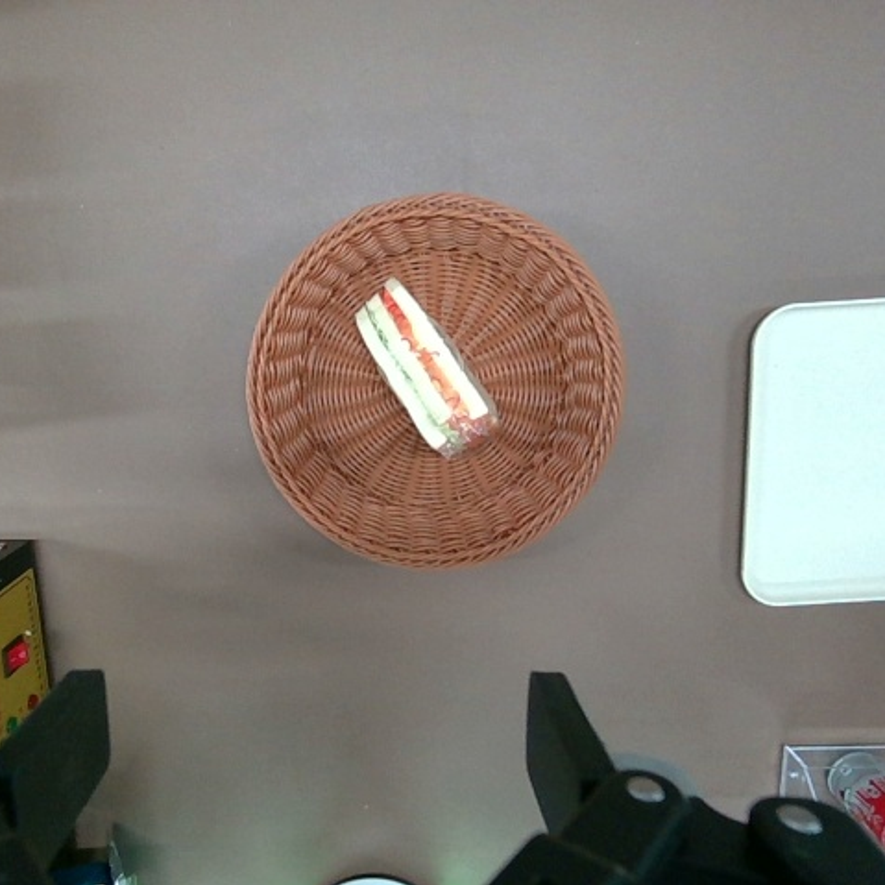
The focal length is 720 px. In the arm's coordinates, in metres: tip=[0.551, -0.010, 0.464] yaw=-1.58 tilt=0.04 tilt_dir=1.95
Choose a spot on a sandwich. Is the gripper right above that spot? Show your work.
Sandwich: at (425, 366)
Spot straight below the gripper: (380, 417)
Offset right in the image ≈ 0.035 m
Offset up in the image ≈ 0.048 m
Image right, in the arm's axes = (cos(yaw), sin(yaw)) = (cos(-1.58), sin(-1.58)) = (-0.009, -1.000)
Image up, in the arm's axes = (-sin(yaw), cos(yaw)) = (1.000, -0.009)
Move = offset right × image right + offset up × image up = 0.035 × (-0.009, -1.000) + 0.048 × (1.000, -0.009) = (0.048, -0.035) m
New position = tip + move = (0.551, -0.010) + (0.048, -0.035) = (0.599, -0.045) m
Length of the move = √(0.048² + (-0.035)²) = 0.059 m
Lined up (within 0.02 m)? 0.059 ≥ 0.02, so no
